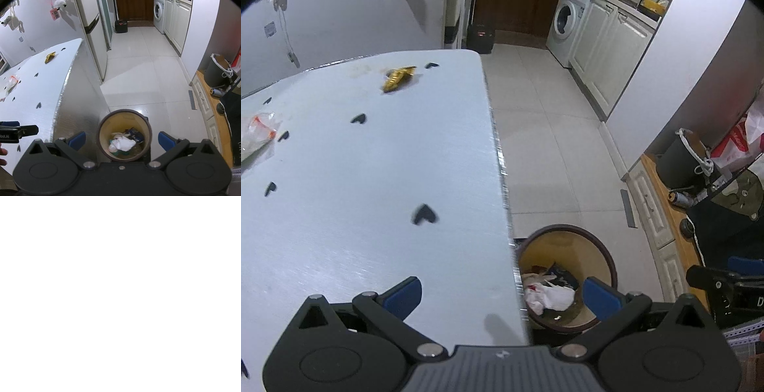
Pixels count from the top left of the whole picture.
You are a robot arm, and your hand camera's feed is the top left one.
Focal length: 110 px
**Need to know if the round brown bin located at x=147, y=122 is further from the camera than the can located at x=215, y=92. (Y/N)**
N

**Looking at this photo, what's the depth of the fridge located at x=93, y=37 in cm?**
86.6

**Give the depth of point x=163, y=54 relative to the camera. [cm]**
149.0

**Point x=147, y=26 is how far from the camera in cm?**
209.8

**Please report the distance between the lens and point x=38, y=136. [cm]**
25.0

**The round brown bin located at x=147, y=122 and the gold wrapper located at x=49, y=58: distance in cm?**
56.0

